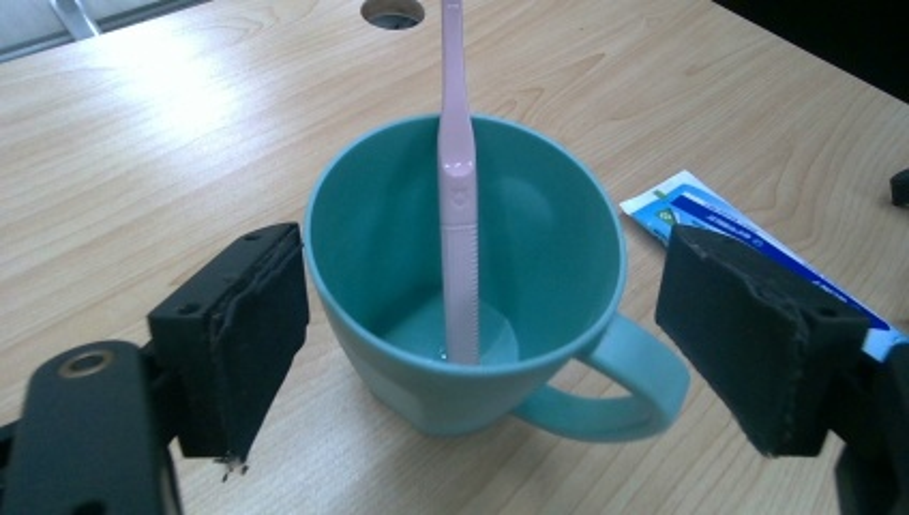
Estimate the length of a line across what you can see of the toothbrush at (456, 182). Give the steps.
Physical size ≈ 1.1 cm
Edges: (440, 183), (475, 181)
Size in the image = sqrt((475 - 440)^2 + (183 - 181)^2) = 35 px
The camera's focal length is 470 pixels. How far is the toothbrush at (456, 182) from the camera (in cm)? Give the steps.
Depth = focal length * physical size / size in the image = 470 * 1.1 / 35 = 14.8 cm
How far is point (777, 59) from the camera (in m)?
0.369
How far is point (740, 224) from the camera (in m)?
0.243
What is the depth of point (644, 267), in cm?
24.8
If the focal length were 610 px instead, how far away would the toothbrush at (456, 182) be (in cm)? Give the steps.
Depth = focal length * physical size / size in the image = 610 * 1.1 / 35 = 19.2 cm
